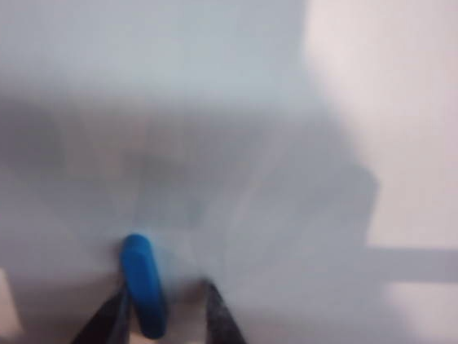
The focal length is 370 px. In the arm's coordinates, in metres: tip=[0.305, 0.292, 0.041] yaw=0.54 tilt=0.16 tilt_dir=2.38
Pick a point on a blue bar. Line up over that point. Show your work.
Blue bar: pixel (142, 283)
Going straight down, the gripper lands at: (167, 291)
Gap right in the image ~ -0.005 m
Gap up in the image ~ 0.007 m
Image right, in the arm's axes = (cos(yaw), sin(yaw)) = (cos(0.54), sin(0.54)) = (0.858, 0.514)
Image up, in the arm's axes = (-sin(yaw), cos(yaw)) = (-0.514, 0.858)
Move = gap right * image right + gap up * image up = -0.005 * (0.858, 0.514) + 0.007 * (-0.514, 0.858) = (-0.008, 0.003) m
New position = tip + move = (0.305, 0.292) + (-0.008, 0.003) = (0.297, 0.295) m
Length of the move = sqrt((-0.008)**2 + 0.003**2) = 0.009 m
Lined up already (within 0.02 m)? 0.009 < 0.02, so yes
